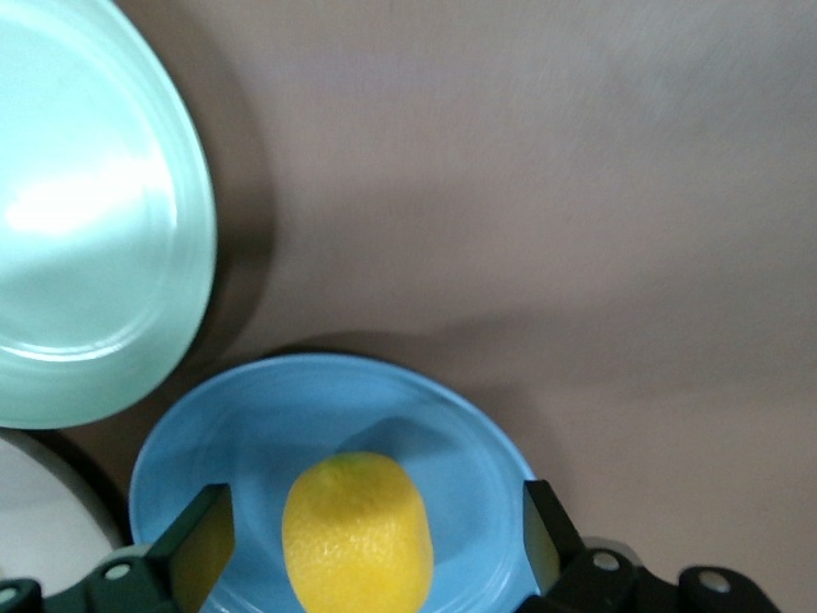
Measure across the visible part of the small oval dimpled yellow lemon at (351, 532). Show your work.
Real span ≈ 5.8 cm
Edge pixels: (282, 532), (429, 532)
Span in the image = 429 - 282 = 147 px
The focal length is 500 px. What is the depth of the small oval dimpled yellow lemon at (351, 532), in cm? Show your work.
Distance = focal length × real span / span in the image = 500 × 5.8 / 147 = 19.7 cm
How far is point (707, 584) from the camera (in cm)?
9.4
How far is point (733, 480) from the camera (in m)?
0.23
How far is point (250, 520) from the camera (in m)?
0.25
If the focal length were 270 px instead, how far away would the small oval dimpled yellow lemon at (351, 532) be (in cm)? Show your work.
Distance = focal length × real span / span in the image = 270 × 5.8 / 147 = 10.7 cm
